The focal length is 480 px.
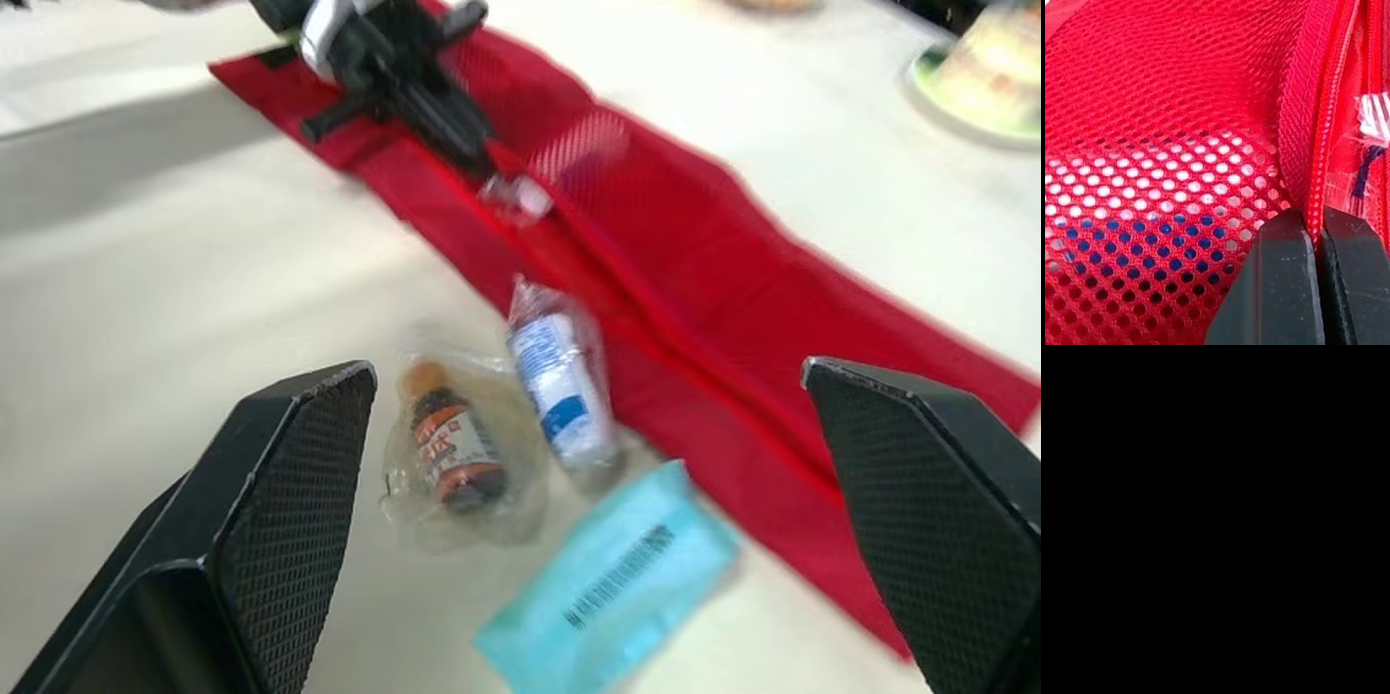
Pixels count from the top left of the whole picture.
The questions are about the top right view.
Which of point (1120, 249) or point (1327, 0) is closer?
point (1120, 249)

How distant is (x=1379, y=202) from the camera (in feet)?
0.388

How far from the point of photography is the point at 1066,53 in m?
0.151

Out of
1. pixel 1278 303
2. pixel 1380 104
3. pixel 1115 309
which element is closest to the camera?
pixel 1278 303

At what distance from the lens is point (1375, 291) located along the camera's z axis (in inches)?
2.46

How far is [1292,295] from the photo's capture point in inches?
2.47

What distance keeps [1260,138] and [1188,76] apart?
3.3cm

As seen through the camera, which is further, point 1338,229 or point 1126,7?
point 1126,7

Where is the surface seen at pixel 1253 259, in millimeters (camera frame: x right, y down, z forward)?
(5, 13, 71)

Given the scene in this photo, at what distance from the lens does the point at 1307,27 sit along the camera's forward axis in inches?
5.12

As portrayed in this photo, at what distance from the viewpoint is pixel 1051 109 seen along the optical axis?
0.445ft

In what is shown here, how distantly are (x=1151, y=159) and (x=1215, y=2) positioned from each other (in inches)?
2.59

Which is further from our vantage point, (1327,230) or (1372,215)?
(1372,215)

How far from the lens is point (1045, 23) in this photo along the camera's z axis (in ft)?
0.563

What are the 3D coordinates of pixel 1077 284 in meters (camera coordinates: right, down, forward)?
(-0.029, 0.024, 0.104)

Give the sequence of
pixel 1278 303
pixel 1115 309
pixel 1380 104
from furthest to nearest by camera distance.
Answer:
pixel 1380 104 → pixel 1115 309 → pixel 1278 303

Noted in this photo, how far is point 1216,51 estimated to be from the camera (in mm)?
139

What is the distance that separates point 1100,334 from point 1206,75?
0.071 meters

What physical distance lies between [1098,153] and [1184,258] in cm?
3.7

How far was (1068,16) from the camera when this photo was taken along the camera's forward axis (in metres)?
0.169

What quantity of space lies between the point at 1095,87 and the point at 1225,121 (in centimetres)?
4.2

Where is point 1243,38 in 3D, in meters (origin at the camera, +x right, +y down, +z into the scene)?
(0.008, -0.039, 0.141)

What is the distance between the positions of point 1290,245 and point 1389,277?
15 millimetres
